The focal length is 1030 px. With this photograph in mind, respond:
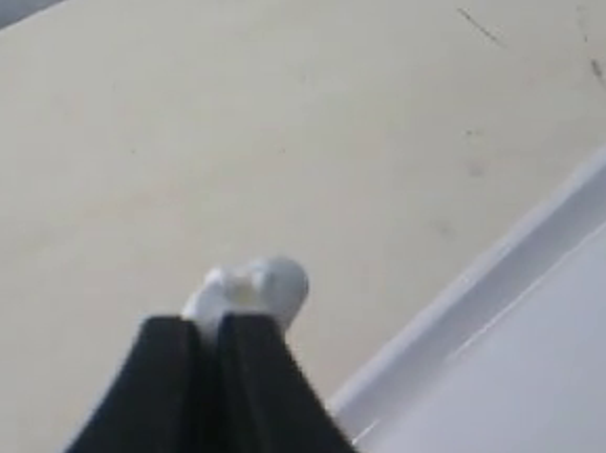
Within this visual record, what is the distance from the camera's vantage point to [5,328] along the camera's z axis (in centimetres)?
50.0

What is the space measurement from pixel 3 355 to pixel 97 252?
0.066 m

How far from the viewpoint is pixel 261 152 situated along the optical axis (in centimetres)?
47.1

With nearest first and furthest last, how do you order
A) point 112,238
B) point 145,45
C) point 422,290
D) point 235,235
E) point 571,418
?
point 571,418
point 422,290
point 235,235
point 112,238
point 145,45

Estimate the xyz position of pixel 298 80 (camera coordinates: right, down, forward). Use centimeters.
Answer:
(-0.2, -6.8, 48.1)

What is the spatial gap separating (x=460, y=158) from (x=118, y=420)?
33.6cm

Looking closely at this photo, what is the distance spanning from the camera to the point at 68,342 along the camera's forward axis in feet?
1.559

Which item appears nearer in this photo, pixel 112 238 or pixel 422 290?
pixel 422 290

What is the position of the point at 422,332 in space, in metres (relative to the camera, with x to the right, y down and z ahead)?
(0.042, 0.037, 0.376)

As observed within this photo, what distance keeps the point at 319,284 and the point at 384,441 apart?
7.3 centimetres

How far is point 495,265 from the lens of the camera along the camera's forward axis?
374 millimetres

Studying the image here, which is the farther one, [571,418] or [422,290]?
[422,290]

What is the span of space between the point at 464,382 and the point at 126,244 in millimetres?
186

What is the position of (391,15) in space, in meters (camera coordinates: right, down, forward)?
(0.040, -0.096, 0.470)

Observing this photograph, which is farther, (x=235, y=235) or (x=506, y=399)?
(x=235, y=235)

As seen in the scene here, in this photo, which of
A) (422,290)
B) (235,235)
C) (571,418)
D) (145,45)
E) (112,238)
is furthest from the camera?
(145,45)

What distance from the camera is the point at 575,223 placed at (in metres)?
0.373

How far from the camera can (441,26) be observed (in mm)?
453

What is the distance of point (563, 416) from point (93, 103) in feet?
1.010

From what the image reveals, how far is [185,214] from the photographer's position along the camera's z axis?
476 mm

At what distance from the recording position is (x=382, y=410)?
0.377 metres

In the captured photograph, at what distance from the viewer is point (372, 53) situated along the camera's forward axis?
465 millimetres

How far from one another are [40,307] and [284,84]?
0.519 ft
